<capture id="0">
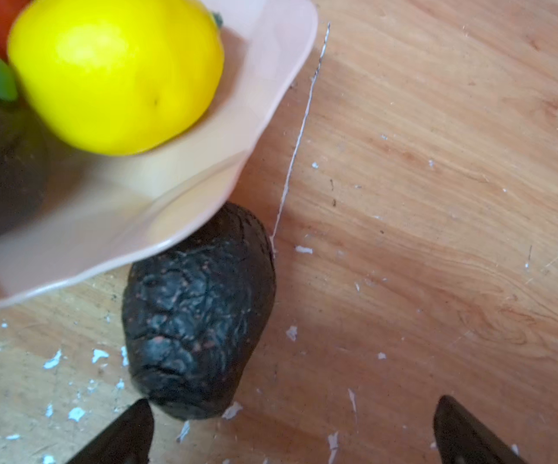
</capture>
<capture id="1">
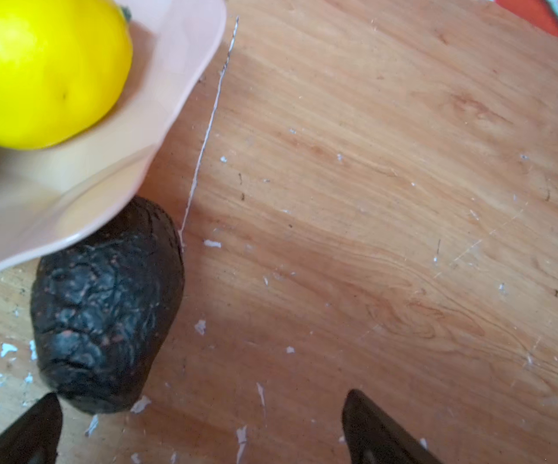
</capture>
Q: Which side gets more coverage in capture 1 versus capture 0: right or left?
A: right
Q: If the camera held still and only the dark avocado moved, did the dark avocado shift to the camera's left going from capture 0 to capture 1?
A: yes
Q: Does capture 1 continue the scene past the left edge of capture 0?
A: no
